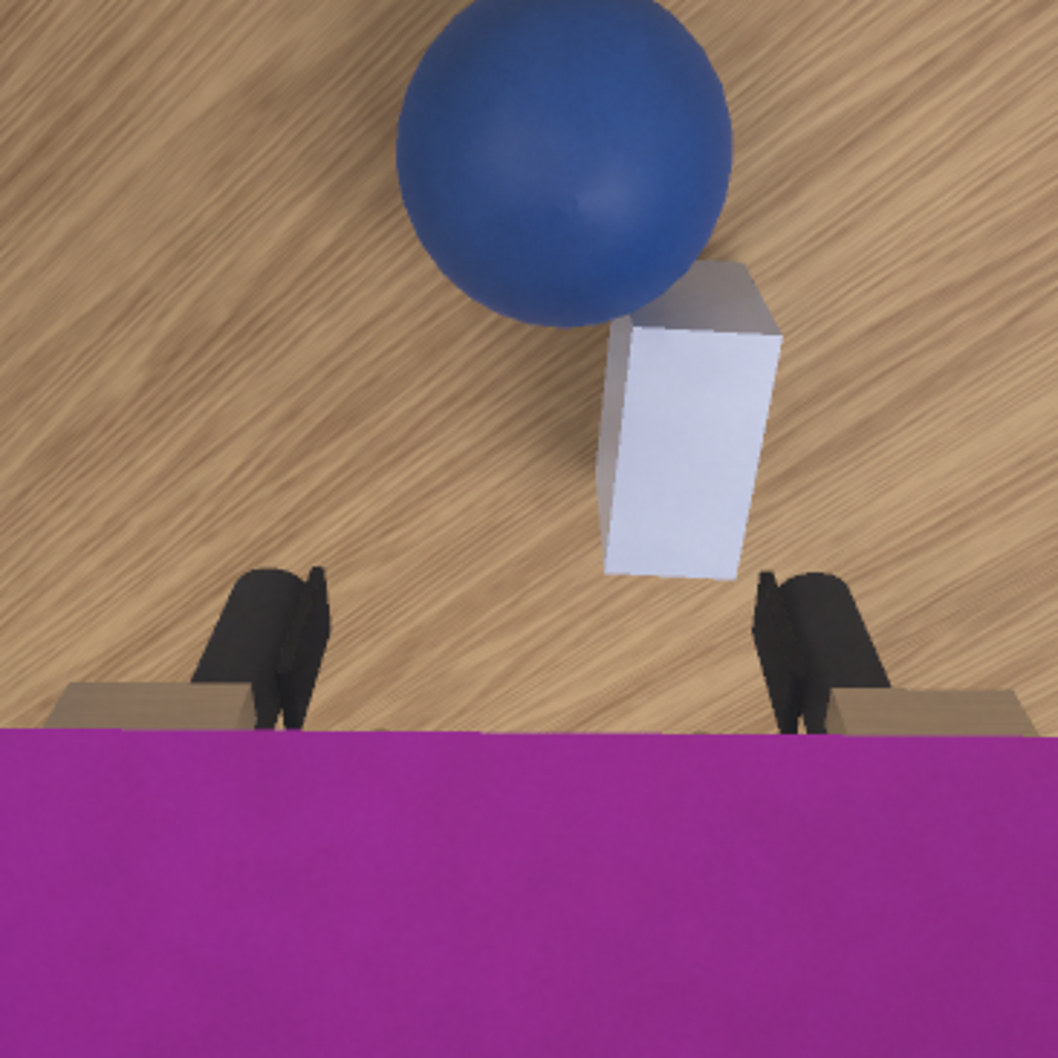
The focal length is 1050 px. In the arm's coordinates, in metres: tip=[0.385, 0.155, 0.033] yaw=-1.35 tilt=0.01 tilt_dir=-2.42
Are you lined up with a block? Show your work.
Block: pixel (686, 426)
Where the gripper would land: (540, 328)
Error right in the picture ≈ 0.031 m
Error up in the picture ≈ -0.003 m
Picture right, in the arm's axes = (cos(yaw), sin(yaw)) = (cos(-1.35), sin(-1.35)) = (0.219, -0.976)
Picture up, in the arm's axes = (-sin(yaw), cos(yaw)) = (0.976, 0.219)
Move = error right × picture right + error up × picture up = 0.031 × (0.219, -0.976) + (-0.003) × (0.976, 0.219) = (0.004, -0.031) m
Goal = tip + move = (0.385, 0.155) + (0.004, -0.031) = (0.389, 0.124) m
Length of the move = √(0.004² + (-0.031)²) = 0.031 m
Lined up (within 0.02 m)? 0.031 ≥ 0.02, so no
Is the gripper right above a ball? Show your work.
Ball: pixel (565, 151)
Where the gripper would land: (540, 328)
Error right in the picture ≈ 0.004 m
Error up in the picture ≈ 0.058 m
Picture right, in the arm's axes = (cos(yaw), sin(yaw)) = (cos(-1.35), sin(-1.35)) = (0.219, -0.976)
Picture up, in the arm's axes = (-sin(yaw), cos(yaw)) = (0.976, 0.219)
Move = error right × picture right + error up × picture up = 0.004 × (0.219, -0.976) + 0.058 × (0.976, 0.219) = (0.057, 0.009) m
Goal = tip + move = (0.385, 0.155) + (0.057, 0.009) = (0.442, 0.164) m
Length of the move = √(0.057² + 0.009²) = 0.058 m
Lined up (within 0.02 m)? 0.058 ≥ 0.02, so no
